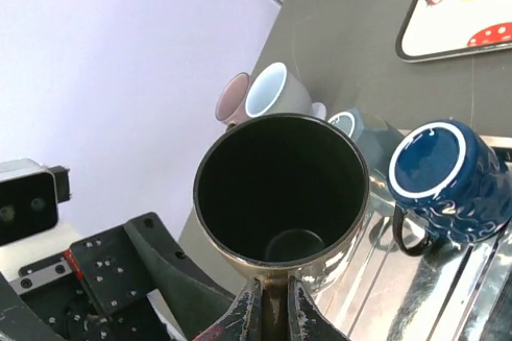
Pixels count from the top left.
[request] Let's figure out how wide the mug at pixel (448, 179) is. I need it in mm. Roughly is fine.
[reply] about 99 millimeters
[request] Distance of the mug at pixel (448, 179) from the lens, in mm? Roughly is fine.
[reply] about 319 millimeters
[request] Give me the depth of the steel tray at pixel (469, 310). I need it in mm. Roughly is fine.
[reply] about 359 millimeters
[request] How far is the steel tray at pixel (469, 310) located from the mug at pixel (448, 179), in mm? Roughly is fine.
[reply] about 122 millimeters
